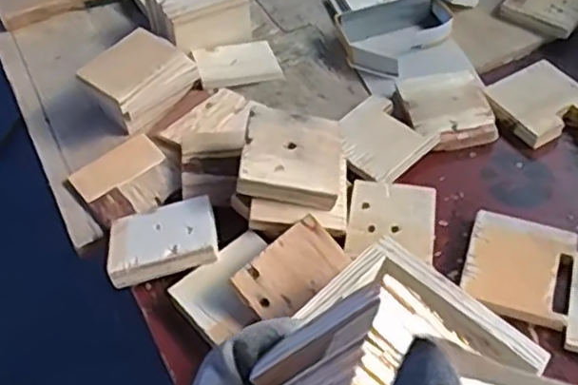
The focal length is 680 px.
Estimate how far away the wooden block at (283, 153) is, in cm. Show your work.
Edge pixels: (241, 152), (342, 172)
Physical span ≈ 9.5 cm
Span in pixels = √((342 - 241)² + (172 - 152)²) = 103 px
Distance from the camera = focal length × physical span / span in pixels = 680 × 9.5 / 103 = 62.7 cm
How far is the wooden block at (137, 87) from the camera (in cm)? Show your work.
Edge pixels: (106, 113), (182, 51)
Physical span ≈ 10.6 cm
Span in pixels = √((182 - 106)² + (113 - 51)²) = 98 px
Distance from the camera = focal length × physical span / span in pixels = 680 × 10.6 / 98 = 73.6 cm
